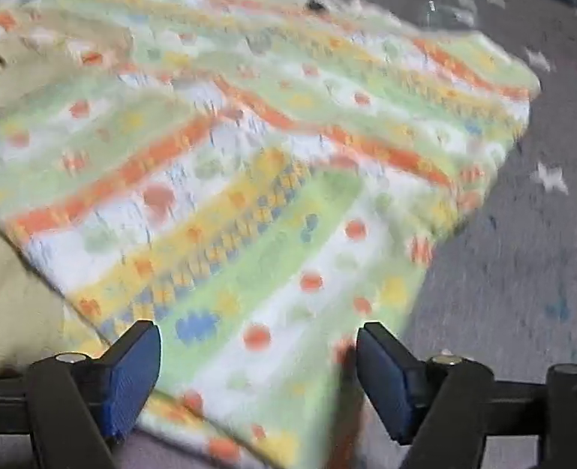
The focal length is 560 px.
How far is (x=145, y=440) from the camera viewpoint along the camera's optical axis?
158mm

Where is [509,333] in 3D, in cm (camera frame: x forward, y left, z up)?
(20.8, -8.8, -4.0)

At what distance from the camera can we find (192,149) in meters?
0.233

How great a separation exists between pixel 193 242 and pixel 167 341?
46 millimetres

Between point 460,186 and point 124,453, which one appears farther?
point 460,186

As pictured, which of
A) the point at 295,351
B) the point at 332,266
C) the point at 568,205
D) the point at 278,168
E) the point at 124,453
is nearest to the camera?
the point at 124,453

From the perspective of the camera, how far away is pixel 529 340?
0.208 m

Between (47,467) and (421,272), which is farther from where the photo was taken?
(421,272)

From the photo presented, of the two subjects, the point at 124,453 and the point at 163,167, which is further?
the point at 163,167

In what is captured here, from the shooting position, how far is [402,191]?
240 millimetres

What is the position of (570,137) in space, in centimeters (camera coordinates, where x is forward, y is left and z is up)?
(32.6, -18.4, 6.0)

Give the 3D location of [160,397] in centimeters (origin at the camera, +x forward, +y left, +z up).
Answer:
(16.2, 3.8, -5.0)

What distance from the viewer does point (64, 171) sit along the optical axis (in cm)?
20.8

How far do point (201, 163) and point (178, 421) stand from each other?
0.112 metres

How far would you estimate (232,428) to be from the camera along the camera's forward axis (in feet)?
0.508

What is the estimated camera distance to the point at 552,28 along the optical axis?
471 mm

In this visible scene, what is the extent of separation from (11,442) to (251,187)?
13.4 cm

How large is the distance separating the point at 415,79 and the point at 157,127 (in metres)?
0.166

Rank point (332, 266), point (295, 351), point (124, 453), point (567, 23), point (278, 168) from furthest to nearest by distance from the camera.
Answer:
point (567, 23), point (278, 168), point (332, 266), point (295, 351), point (124, 453)

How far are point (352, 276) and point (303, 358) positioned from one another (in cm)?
4.3

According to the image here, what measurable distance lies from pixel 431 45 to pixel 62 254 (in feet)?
0.893

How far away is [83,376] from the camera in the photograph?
9.6 cm

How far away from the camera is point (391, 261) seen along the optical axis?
0.210 metres
